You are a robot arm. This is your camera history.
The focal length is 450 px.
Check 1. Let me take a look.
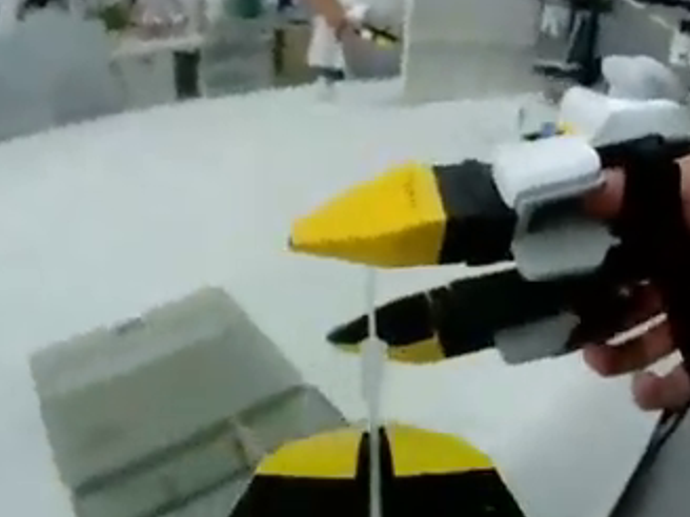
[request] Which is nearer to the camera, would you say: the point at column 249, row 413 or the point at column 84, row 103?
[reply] point at column 249, row 413
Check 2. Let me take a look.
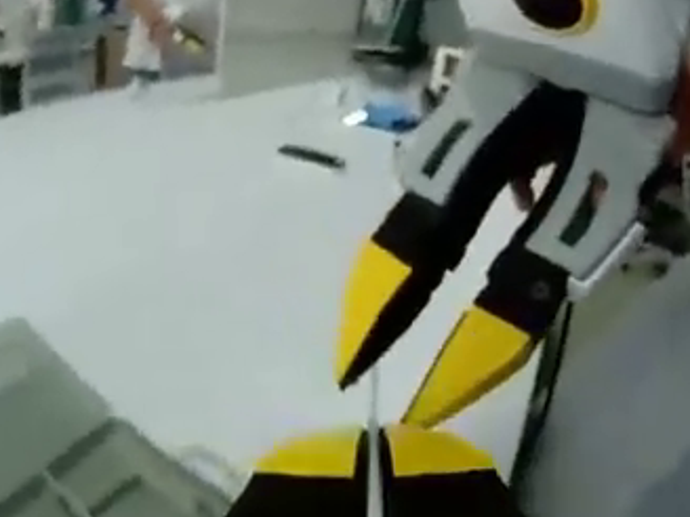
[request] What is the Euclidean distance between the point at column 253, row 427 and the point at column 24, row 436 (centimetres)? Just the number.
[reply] 14.2
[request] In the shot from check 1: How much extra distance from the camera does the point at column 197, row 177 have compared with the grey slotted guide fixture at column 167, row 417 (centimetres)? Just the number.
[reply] 39.8
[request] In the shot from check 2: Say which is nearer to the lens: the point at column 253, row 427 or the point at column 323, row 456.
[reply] point at column 323, row 456
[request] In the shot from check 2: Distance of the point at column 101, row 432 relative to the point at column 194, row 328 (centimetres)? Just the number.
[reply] 14.7
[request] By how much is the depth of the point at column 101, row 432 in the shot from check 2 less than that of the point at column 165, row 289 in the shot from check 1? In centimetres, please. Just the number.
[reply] 22.0
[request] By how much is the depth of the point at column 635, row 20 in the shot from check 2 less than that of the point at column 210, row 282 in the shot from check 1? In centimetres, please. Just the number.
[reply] 33.9
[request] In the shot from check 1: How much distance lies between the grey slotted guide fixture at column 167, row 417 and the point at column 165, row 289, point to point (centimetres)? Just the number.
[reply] 18.8
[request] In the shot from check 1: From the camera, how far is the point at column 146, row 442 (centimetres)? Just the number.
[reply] 23.0
